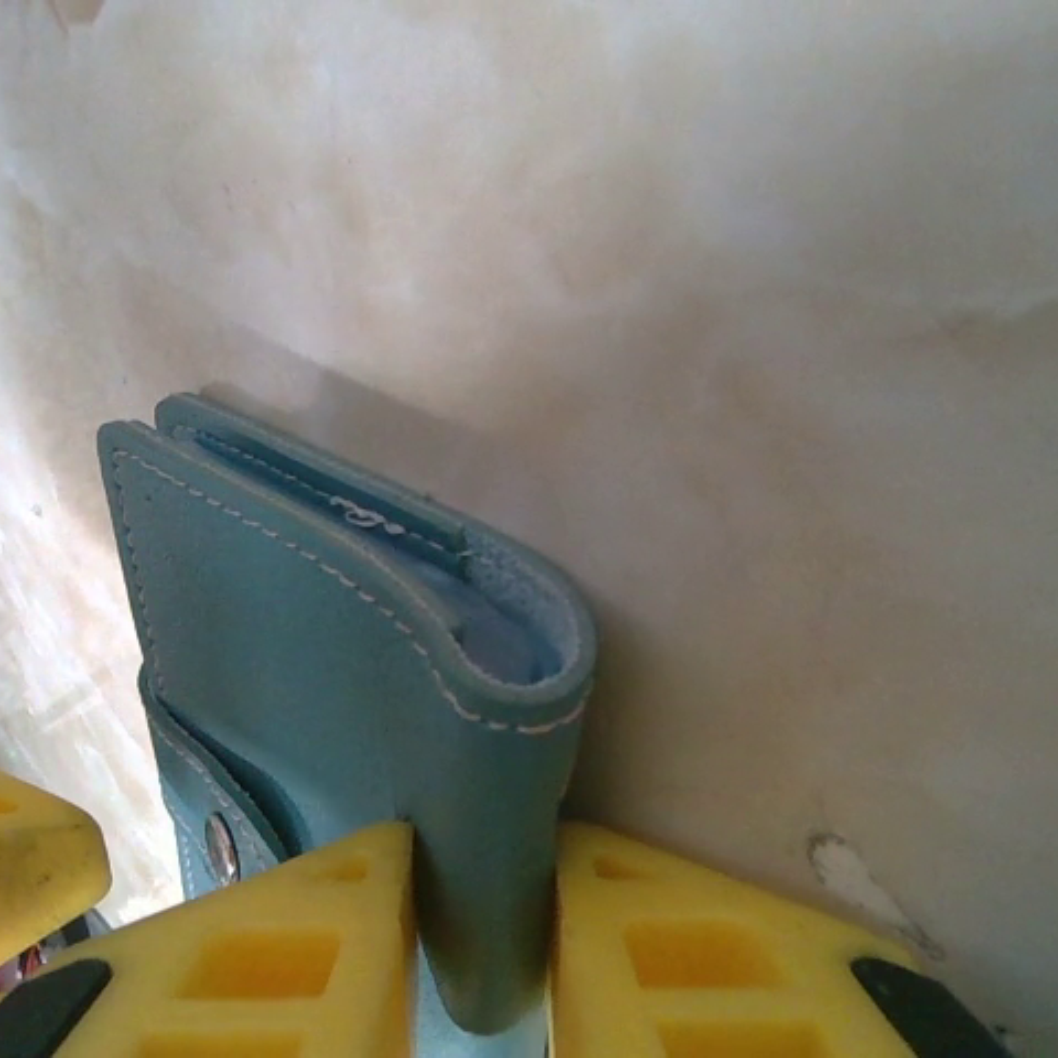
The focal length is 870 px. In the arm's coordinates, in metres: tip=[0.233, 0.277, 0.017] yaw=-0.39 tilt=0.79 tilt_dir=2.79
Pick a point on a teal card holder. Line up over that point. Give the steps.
Teal card holder: pixel (325, 664)
Where the gripper would land: (535, 826)
Gap right in the picture ≈ -0.015 m
Gap up in the picture ≈ 0.023 m
Picture right, in the arm's axes = (cos(yaw), sin(yaw)) = (cos(-0.39), sin(-0.39)) = (0.925, -0.380)
Picture up, in the arm's axes = (-sin(yaw), cos(yaw)) = (0.380, 0.925)
Move = gap right · picture right + gap up · picture up = -0.015 · (0.925, -0.380) + 0.023 · (0.380, 0.925) = (-0.005, 0.027) m
New position = tip + move = (0.233, 0.277) + (-0.005, 0.027) = (0.228, 0.304) m
Distance to move = √((-0.005)² + 0.027²) = 0.027 m
Already lined up (within 0.02 m)? 0.027 ≥ 0.02, so no
